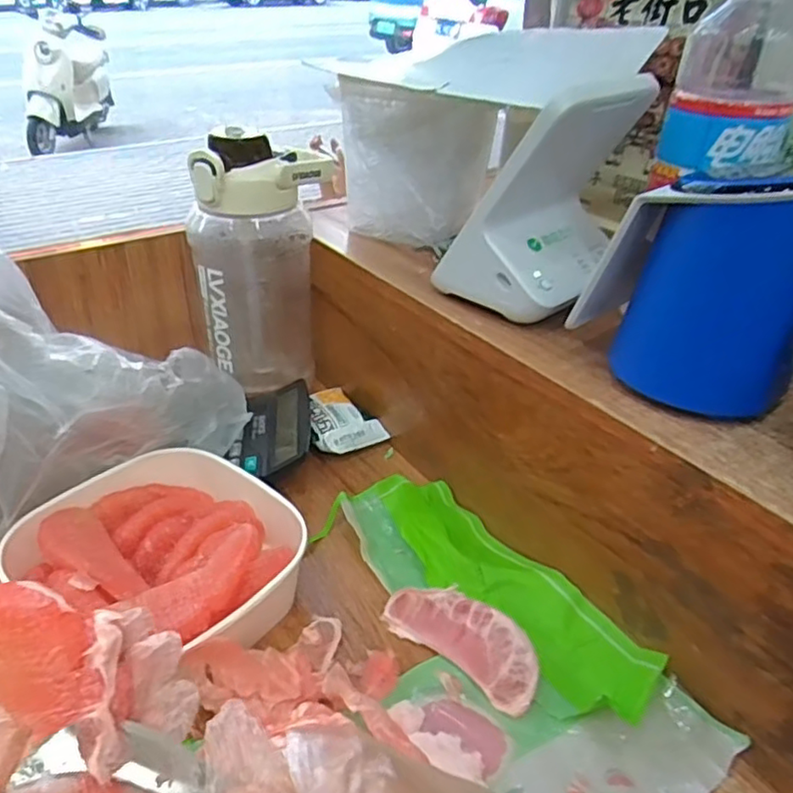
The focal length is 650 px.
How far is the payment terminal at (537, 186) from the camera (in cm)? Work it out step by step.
Edges: (647, 74), (488, 310)
True size ≈ 18.9 cm
Apparent size = √((647 − 488)² + (310 − 74)²) = 285 px
Depth = focal length × true size ÷ apparent size = 650 × 18.9 ÷ 285 = 43.1 cm
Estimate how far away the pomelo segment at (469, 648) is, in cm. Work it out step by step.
Edges: (391, 594), (534, 698)
True size ≈ 10.7 cm
Apparent size = √((534 − 391)² + (698 − 594)²) = 177 px
Depth = focal length × true size ÷ apparent size = 650 × 10.7 ÷ 177 = 39.3 cm
